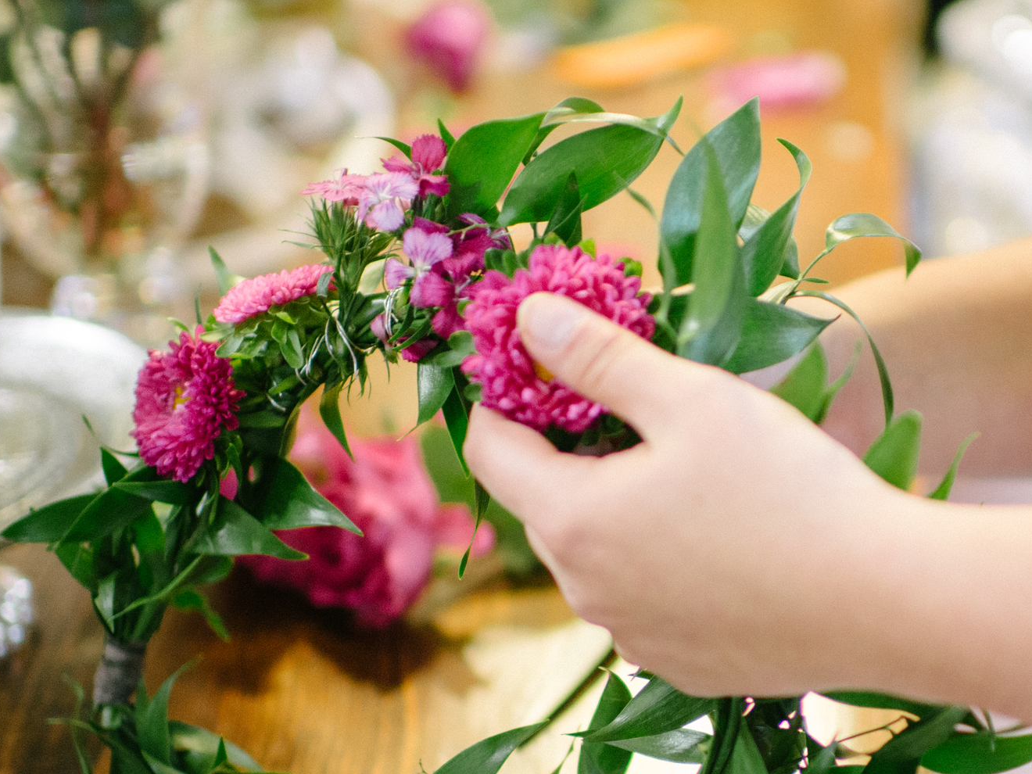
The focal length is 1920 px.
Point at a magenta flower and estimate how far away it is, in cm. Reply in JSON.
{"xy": [380, 522], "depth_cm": 80.3}
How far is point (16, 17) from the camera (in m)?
0.88
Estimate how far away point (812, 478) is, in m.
0.56
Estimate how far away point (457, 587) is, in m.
0.84
